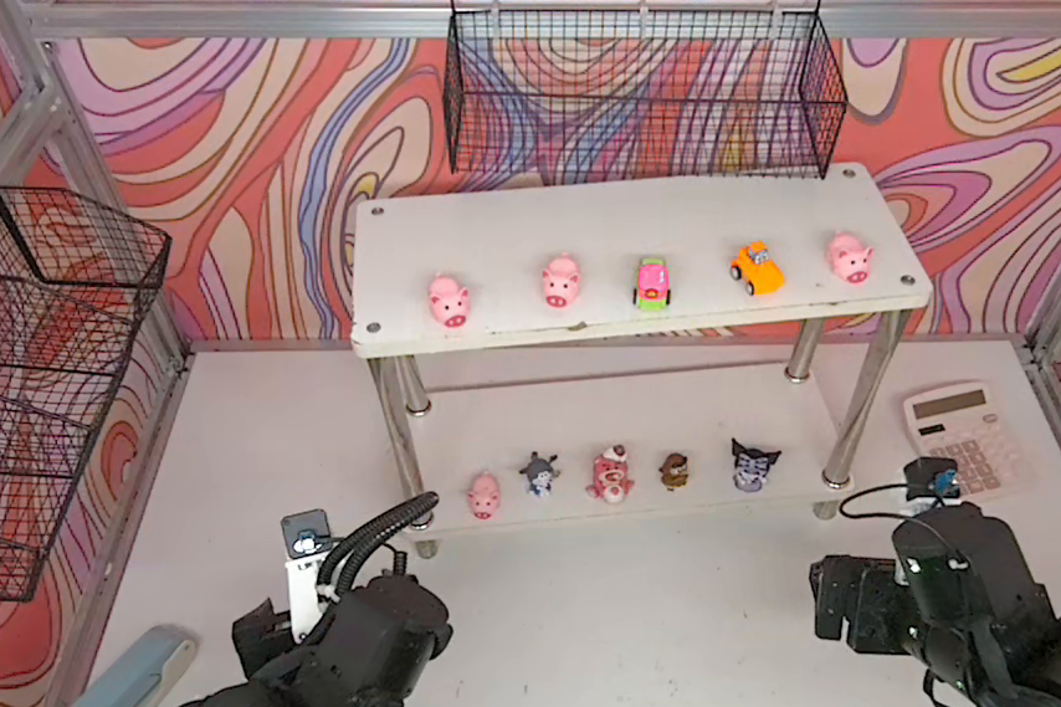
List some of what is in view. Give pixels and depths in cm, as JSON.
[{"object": "dark purple figure toy", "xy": [752, 465], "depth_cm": 96.2}, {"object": "orange toy car", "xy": [762, 277], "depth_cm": 77.5}, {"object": "pink green toy car", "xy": [651, 292], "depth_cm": 74.9}]
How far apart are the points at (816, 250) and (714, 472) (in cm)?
29.0
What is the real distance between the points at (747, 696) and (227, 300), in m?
0.830
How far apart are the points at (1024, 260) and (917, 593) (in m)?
0.775
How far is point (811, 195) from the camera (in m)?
0.876
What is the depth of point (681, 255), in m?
0.815
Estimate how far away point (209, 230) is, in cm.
113.0
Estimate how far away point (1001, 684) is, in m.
0.534
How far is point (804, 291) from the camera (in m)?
0.790
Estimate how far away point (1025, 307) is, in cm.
124.2
